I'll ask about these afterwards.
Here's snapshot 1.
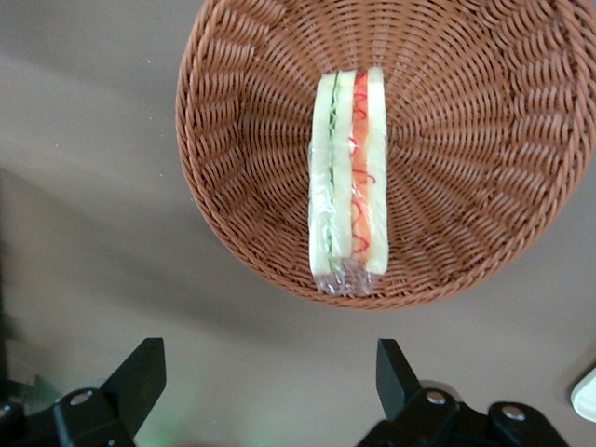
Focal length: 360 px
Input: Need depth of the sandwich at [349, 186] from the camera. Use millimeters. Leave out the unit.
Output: 233
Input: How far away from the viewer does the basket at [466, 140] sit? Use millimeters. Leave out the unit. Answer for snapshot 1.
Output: 288
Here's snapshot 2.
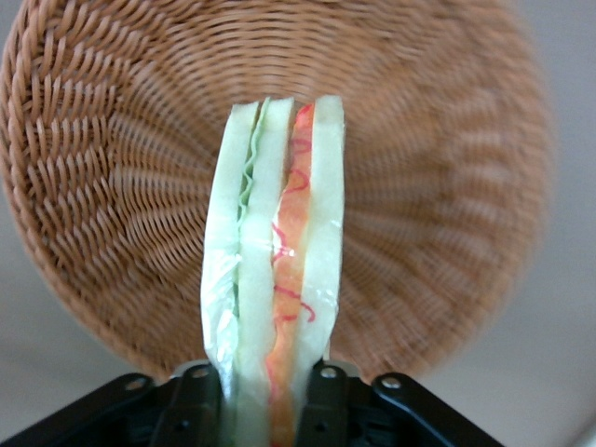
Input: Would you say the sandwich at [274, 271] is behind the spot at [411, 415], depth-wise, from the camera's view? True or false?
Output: true
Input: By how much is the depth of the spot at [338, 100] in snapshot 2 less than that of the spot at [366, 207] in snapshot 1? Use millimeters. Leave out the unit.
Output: 80
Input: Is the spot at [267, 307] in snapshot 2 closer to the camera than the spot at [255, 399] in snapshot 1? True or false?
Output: true
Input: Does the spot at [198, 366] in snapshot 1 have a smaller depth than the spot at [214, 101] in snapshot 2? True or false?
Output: false
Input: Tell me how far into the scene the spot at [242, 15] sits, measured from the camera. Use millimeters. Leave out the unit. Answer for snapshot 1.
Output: 248
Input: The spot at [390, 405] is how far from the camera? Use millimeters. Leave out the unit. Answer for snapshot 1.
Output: 124
